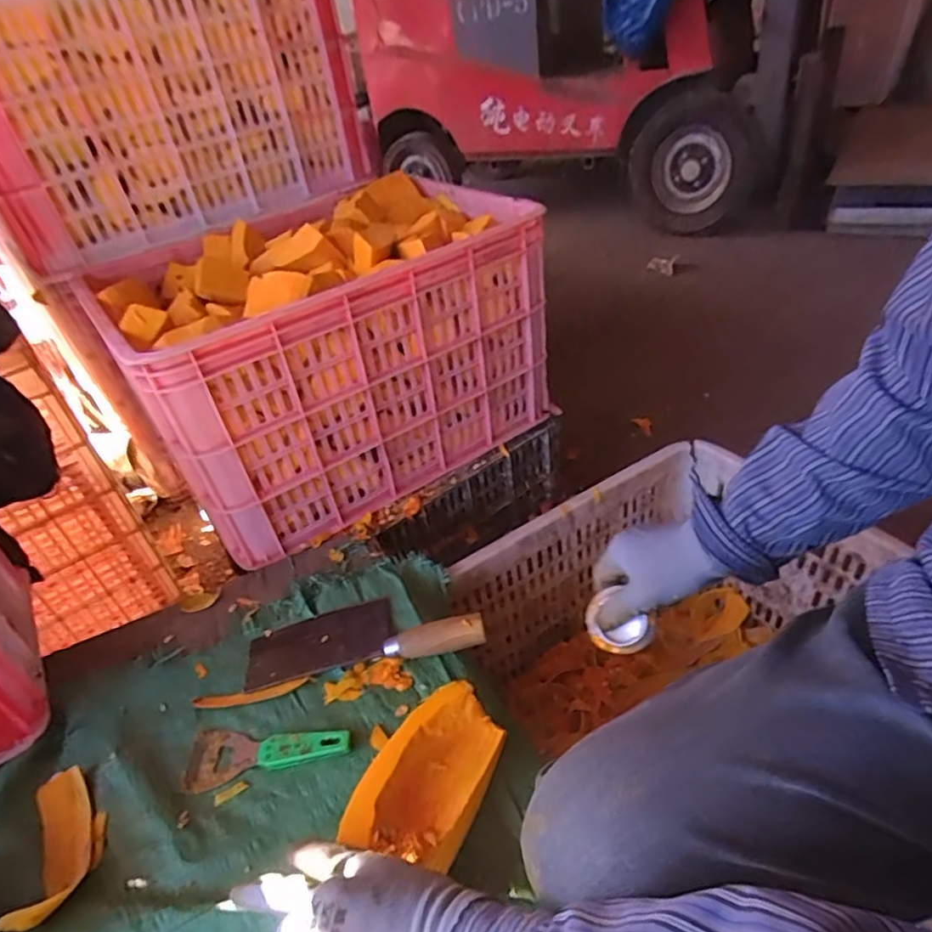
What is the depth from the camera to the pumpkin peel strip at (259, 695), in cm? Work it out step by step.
Edge pixels: (193, 702), (310, 680)
Actual size across the view: about 11.6 cm
Size in pixels = sqrt((310 - 193)^2 + (702 - 680)^2) = 119 px
Focal length: about 600 px
Distance = focal length * actual size / size in pixels = 600 * 11.6 / 119 = 58.5 cm
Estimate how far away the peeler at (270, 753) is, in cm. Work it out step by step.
Edge pixels: (184, 778), (349, 732)
Actual size across the view: about 15.1 cm
Size in pixels = sqrt((349 - 184)^2 + (778 - 732)^2) = 171 px
Distance = focal length * actual size / size in pixels = 600 * 15.1 / 171 = 53.0 cm
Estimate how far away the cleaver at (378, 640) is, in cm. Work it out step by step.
Edge pixels: (248, 660), (480, 615)
Actual size across the view: about 23.9 cm
Size in pixels = sqrt((480 - 248)^2 + (660 - 615)^2) = 236 px
Distance = focal length * actual size / size in pixels = 600 * 23.9 / 236 = 60.8 cm
